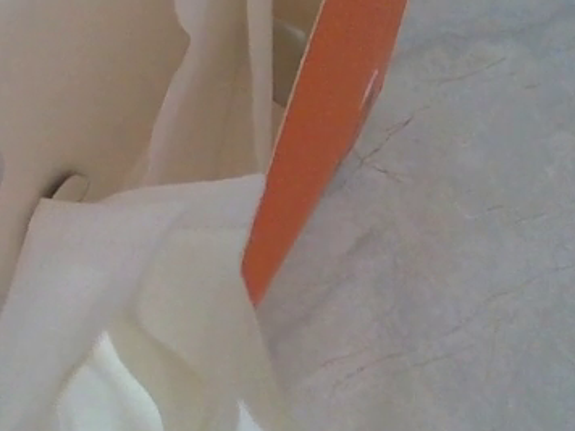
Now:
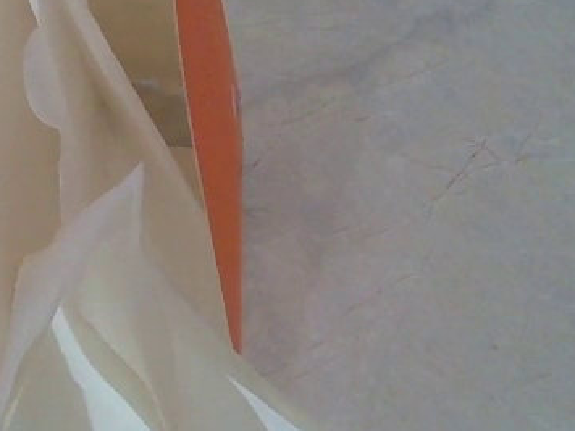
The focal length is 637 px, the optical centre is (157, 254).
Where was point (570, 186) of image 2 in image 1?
out of view
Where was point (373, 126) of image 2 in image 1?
[544, 96]
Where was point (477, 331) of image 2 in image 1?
out of view
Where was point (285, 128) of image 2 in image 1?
[444, 86]
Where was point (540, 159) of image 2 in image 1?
out of view
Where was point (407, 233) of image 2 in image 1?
[567, 220]
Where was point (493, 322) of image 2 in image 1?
out of view
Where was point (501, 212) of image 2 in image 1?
out of view
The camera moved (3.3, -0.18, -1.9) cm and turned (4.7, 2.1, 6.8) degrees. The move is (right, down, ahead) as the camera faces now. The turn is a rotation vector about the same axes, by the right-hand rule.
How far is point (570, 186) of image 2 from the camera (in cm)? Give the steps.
Same point in image 1: out of view, so can't triangulate
Depth by eye ≈ 22.7 cm
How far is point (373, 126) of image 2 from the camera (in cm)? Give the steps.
Same point in image 1: (544, 96)
Lens distortion: small
With the camera's turn undone = (544, 96) rotated by (-4.7, -2.1, -6.8) degrees = (488, 112)
Disparity in x = 488 − 373 = 115 px
Pixels from centre = 488 − 157 = 331 px
Depth = (focal length × move right − pixels from centre × move ahead) ÷ disparity = (637 × 3.3 − 331 × (-1.9)) ÷ 115 = (2102.1 − (-628.9)) ÷ 115 = 2731 ÷ 115 = 23.7 cm
